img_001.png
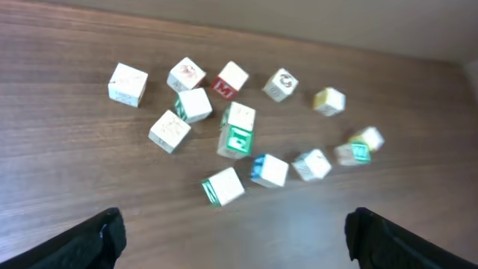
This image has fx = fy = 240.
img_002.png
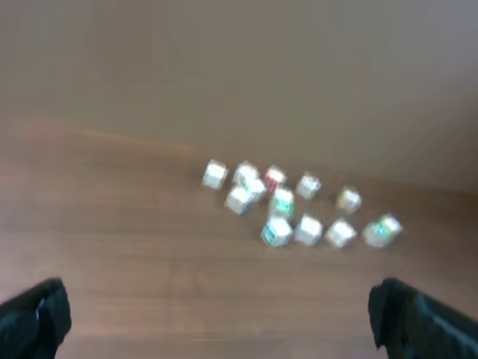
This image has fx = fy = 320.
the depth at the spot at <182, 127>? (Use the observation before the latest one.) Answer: 25.8 cm
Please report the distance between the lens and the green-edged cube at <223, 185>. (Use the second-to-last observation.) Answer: 25.9 cm
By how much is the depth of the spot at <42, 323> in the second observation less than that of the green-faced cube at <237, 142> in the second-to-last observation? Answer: 20.0 cm
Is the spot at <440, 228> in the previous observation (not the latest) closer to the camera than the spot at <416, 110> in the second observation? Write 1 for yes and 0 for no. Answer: 1
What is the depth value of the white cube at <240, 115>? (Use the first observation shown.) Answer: 29.3 cm
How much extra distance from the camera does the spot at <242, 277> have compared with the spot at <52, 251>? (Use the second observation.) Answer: 7.0 cm
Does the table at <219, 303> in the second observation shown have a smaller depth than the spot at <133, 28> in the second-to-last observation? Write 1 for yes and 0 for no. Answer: 0
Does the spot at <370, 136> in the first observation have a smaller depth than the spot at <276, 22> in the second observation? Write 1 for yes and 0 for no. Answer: 1
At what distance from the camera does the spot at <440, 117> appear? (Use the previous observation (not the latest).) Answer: 55.8 cm
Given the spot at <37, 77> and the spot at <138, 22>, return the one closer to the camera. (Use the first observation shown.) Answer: the spot at <37, 77>
